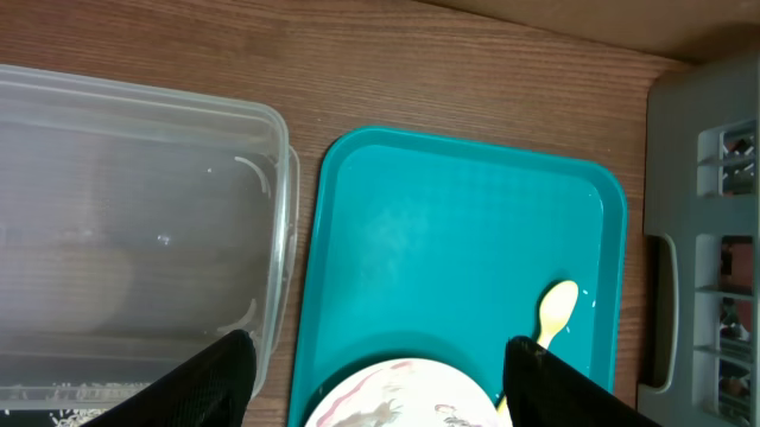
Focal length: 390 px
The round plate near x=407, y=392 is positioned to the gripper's right.
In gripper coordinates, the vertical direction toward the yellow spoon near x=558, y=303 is down.
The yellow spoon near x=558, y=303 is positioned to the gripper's right.
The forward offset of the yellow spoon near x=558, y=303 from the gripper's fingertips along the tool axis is 9 in.
